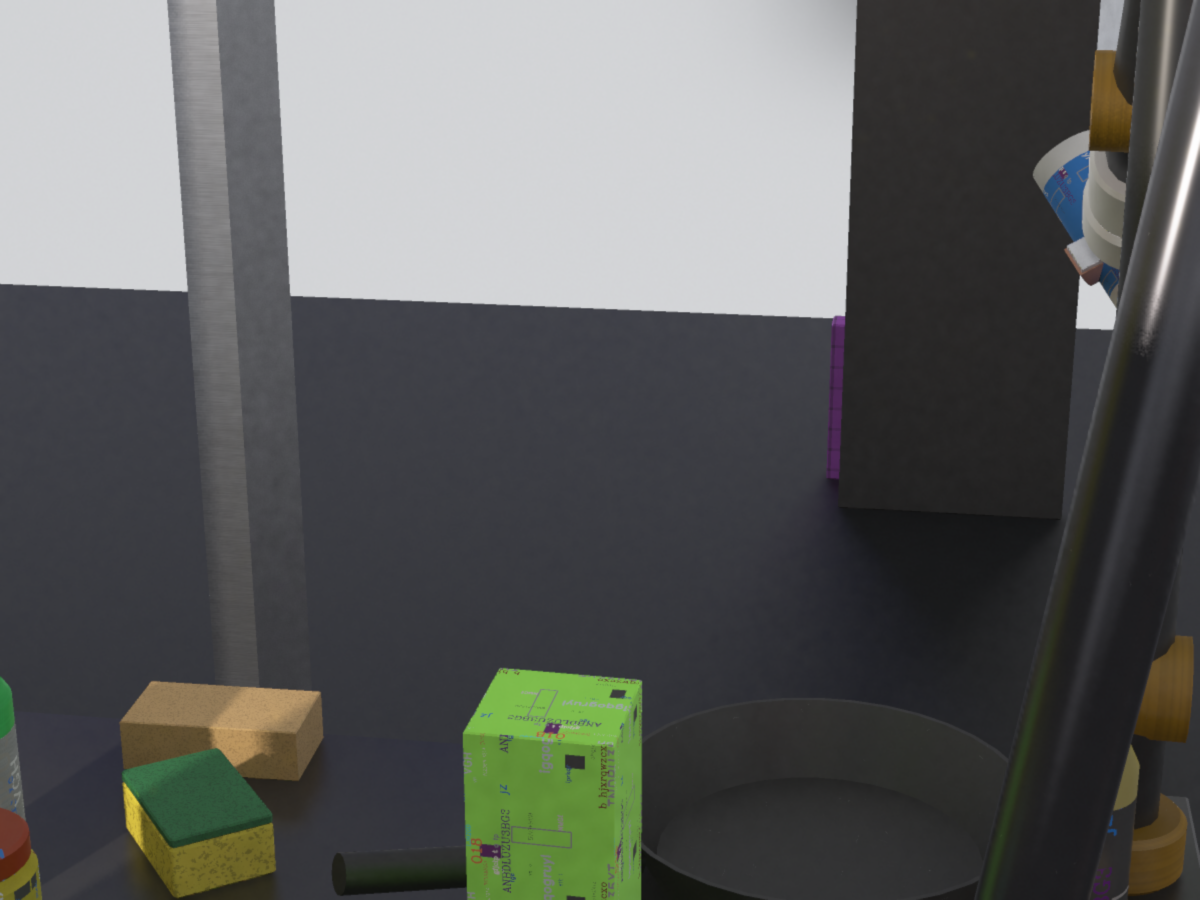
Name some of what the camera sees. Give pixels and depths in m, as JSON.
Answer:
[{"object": "pan", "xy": [783, 808], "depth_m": 1.263}]

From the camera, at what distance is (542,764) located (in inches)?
36.86

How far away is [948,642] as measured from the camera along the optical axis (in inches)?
145.08

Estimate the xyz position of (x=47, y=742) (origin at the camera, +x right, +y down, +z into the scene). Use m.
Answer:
(-0.354, 0.187, 1.354)

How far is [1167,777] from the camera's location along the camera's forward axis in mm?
3225

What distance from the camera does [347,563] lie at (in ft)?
13.21

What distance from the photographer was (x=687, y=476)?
4.47 metres

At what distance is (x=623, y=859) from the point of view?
970 millimetres

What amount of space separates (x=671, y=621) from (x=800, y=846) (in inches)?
100.45

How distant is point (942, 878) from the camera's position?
1.19 meters

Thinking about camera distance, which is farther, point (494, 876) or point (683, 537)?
point (683, 537)

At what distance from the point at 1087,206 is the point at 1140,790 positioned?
409 millimetres

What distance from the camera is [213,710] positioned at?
52.03 inches

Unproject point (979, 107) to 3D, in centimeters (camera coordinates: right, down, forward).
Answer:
(71.4, -64.4, 397.8)

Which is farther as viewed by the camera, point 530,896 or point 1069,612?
point 530,896

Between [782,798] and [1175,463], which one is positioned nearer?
[1175,463]

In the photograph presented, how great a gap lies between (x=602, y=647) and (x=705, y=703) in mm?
275

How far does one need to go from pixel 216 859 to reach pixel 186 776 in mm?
69
